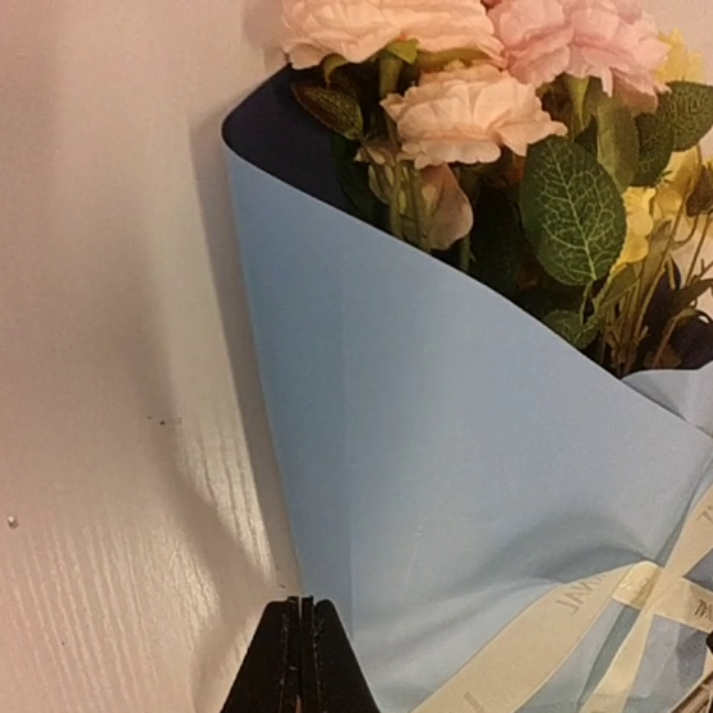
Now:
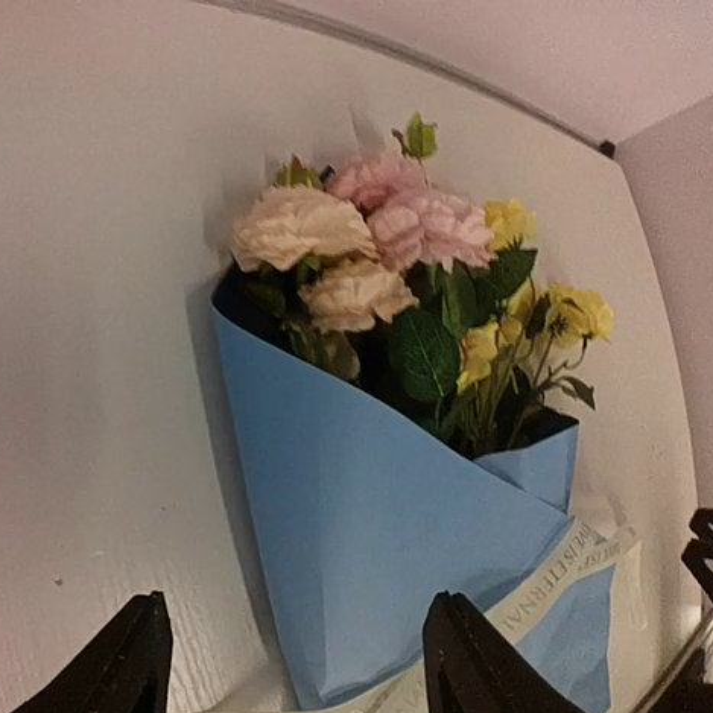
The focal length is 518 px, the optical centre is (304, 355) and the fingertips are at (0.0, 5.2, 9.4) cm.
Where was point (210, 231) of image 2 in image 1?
[253, 24]
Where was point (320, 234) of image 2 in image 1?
[415, 8]
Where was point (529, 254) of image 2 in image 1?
out of view
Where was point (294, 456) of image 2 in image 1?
[358, 364]
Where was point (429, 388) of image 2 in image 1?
[576, 265]
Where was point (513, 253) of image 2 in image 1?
[688, 88]
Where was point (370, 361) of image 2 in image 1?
[485, 218]
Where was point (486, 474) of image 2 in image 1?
[639, 397]
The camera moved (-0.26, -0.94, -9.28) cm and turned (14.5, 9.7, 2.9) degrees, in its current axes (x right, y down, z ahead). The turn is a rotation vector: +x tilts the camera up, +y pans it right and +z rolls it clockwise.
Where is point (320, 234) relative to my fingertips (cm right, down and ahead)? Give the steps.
In image 1: (415, 8)
Lens distortion: too large to triangulate
Estimated depth ≈ 24.7 cm
Right of the camera = (x - centre x) * depth / focal length = (320 - 304) * 24.7 / 518 = 0.8 cm
Down from the camera = (y - centre y) * depth / focal length = (234 - 355) * 24.7 / 518 = -5.8 cm
From the fingertips = (right, down, depth) - fingertips = (0.8, -5.8, 24.7) - (0.0, 5.2, 9.4) = (0.8, -11.0, 15.3) cm
Would closing now pinch that exact spot? no
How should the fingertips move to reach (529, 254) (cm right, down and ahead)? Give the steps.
In image 1: out of view, so can't triangulate
Estimated depth ≈ 27.9 cm
Right of the camera ≈ 13.1 cm
Down from the camera ≈ -5.9 cm
From the fingertips = (right, down, depth) - fingertips = (13.1, -5.9, 27.9) - (0.0, 5.2, 9.4) = (13.1, -11.1, 18.5) cm
Would closing now pinch that exact spot? no
